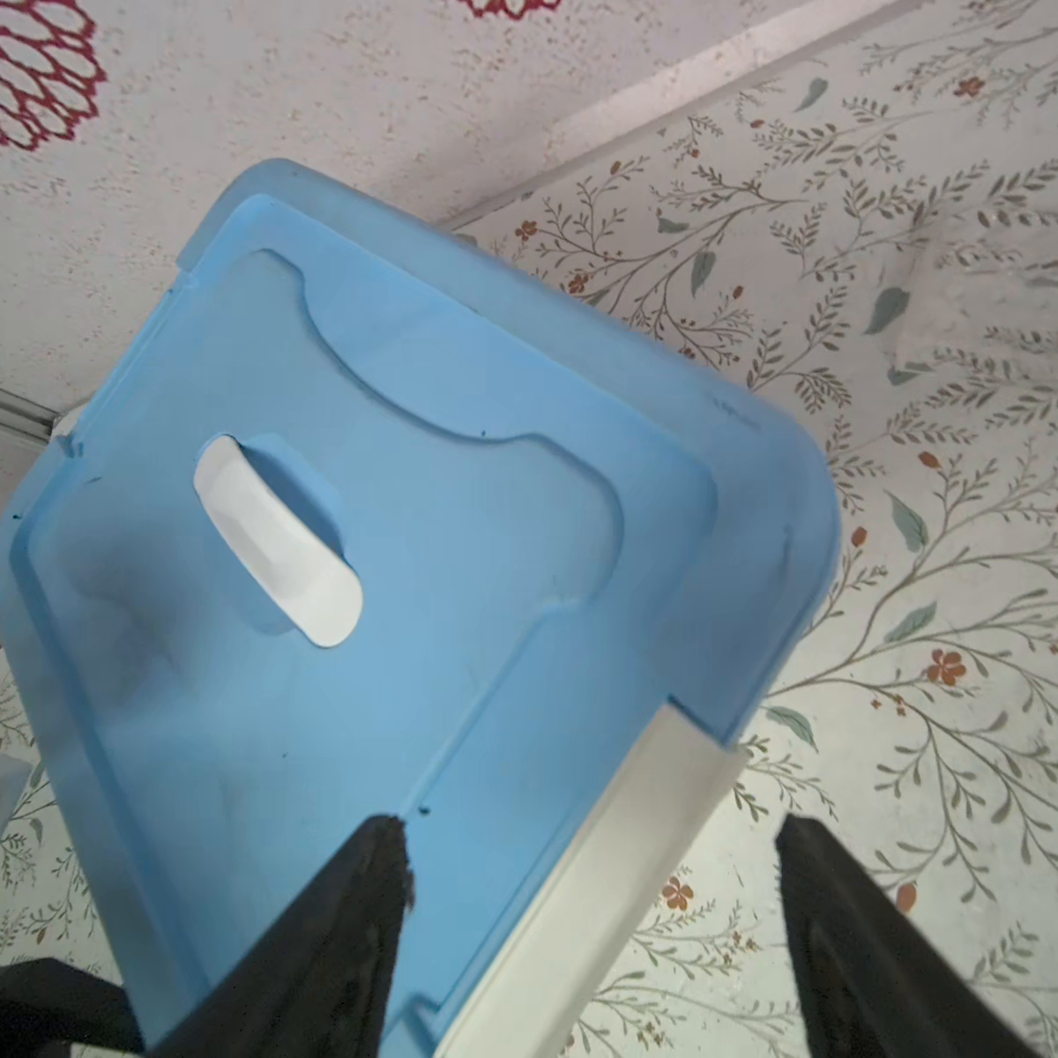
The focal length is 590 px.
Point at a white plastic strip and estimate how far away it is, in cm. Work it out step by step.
Location: (653, 807)
Edge pixels: (548, 877), (633, 932)
Size in pixels = √((633 − 548)² + (932 − 877)²) = 101 px
Real size ≈ 2.5 cm
Distance = focal length × real size ÷ size in pixels = 590 × 2.5 ÷ 101 = 14.6 cm
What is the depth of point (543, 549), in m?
0.172
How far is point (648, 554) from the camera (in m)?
0.159
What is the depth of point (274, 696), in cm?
19.3
